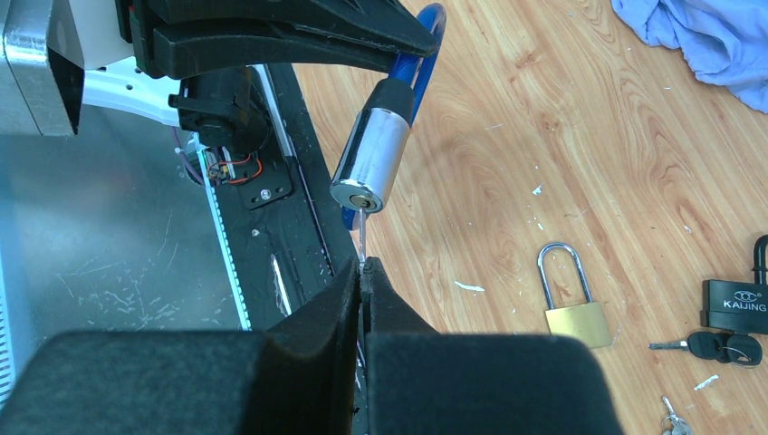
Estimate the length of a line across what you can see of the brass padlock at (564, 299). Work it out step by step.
True size ~ 4.8 cm
Edges: (547, 305), (590, 290)
Apparent size = sqrt((590 - 547)**2 + (305 - 290)**2) = 46 px
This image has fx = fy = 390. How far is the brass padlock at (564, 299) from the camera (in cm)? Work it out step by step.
Distance = focal length * true size / apparent size = 390 * 4.8 / 46 = 40.7 cm
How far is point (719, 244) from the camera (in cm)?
41.1
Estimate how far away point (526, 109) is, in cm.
47.5
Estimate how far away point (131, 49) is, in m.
0.170
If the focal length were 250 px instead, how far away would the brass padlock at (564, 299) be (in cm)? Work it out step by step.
Distance = focal length * true size / apparent size = 250 * 4.8 / 46 = 26.1 cm
